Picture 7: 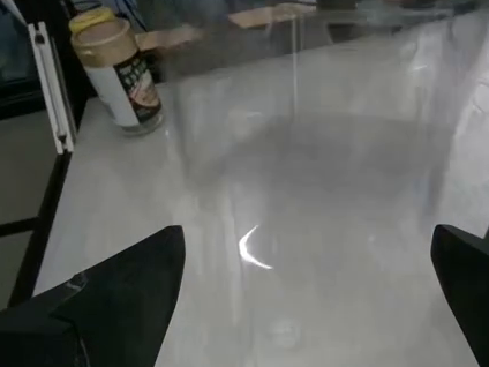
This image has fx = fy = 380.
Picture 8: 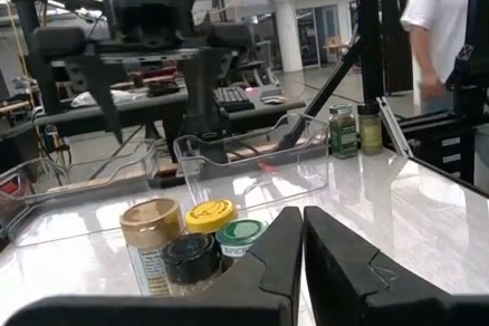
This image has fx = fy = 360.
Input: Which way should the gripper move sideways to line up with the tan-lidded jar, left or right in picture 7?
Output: Left.
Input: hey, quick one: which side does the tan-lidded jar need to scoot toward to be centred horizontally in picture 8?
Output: Right.
